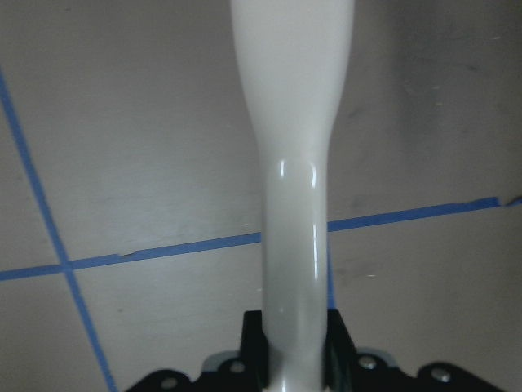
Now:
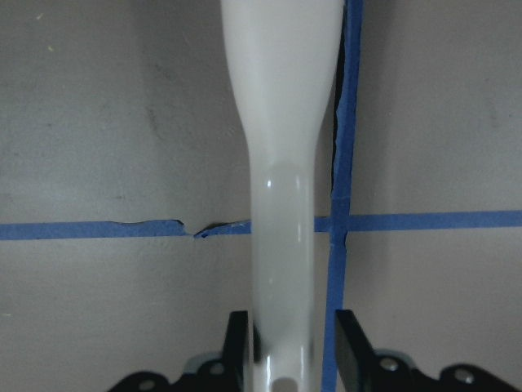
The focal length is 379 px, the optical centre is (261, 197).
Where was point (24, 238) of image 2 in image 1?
[395, 221]
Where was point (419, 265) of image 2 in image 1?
out of view
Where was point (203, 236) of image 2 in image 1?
[511, 205]
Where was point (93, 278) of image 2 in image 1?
[434, 243]
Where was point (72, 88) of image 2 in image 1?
[444, 125]
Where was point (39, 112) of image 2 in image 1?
[422, 141]
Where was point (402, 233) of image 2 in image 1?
out of view
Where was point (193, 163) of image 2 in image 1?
[510, 159]
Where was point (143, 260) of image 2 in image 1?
[469, 226]
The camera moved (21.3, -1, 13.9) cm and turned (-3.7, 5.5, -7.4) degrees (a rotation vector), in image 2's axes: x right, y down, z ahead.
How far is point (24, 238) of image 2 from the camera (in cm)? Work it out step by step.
In image 1: (395, 221)
Lens distortion: small
With the camera's turn undone = (395, 221) rotated by (3.7, -5.5, 7.4) degrees = (353, 210)
Disparity in x = 353 - 24 = 329 px
Pixels from centre = 353 - 261 = 92 px
Depth = (focal length × move right - pixels from centre × move ahead) / disparity = (379 × 21.3 - 92 × 13.9) / 329 = (8072.7 - 1278.8) / 329 = 6793.9 / 329 = 20.7 cm
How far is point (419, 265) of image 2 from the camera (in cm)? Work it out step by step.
In image 1: out of view, so can't triangulate
Estimated depth ≈ 21.4 cm
